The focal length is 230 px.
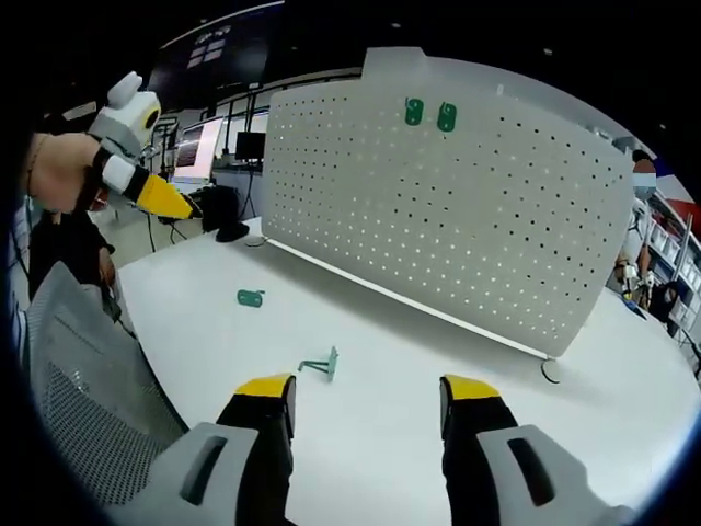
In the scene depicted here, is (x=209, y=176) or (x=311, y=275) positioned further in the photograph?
(x=209, y=176)

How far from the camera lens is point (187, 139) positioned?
0.609m

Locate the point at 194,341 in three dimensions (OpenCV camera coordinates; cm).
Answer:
(-23.2, 9.8, 24.2)

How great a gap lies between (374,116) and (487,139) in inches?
7.09

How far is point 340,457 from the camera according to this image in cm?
16.3

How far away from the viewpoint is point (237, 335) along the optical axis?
0.898ft

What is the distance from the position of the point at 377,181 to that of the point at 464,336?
29.1 centimetres

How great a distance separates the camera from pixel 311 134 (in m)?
0.382

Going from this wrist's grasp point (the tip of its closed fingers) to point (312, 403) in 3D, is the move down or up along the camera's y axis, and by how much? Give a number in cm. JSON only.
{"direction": "down", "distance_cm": 8.8}

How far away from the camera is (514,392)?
0.790 feet

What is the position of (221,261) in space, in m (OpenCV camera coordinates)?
(-0.309, -0.017, 0.435)

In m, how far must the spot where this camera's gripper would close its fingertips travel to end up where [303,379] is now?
0.156

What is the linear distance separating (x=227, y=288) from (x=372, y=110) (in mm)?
391

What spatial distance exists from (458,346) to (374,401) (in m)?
0.165

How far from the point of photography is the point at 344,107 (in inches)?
13.01

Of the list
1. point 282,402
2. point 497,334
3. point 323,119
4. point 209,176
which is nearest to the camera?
point 282,402

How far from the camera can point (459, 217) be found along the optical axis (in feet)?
1.020

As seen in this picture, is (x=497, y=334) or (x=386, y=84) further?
(x=497, y=334)

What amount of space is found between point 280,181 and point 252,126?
508.2 centimetres

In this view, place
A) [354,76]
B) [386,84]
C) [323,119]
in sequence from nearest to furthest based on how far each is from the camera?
[386,84], [323,119], [354,76]

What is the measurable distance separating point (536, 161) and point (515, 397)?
1.059 feet

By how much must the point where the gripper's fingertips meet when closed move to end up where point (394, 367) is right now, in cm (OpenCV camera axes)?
(2.8, 7.0, 14.8)

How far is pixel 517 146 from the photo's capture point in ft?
0.753

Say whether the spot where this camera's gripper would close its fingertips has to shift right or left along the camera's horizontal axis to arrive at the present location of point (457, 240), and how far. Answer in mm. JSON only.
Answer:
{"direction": "right", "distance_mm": 127}

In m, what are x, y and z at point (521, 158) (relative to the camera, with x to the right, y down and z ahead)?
(0.212, -0.149, 0.233)

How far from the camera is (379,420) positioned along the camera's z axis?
20.7 centimetres

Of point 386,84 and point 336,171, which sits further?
point 336,171
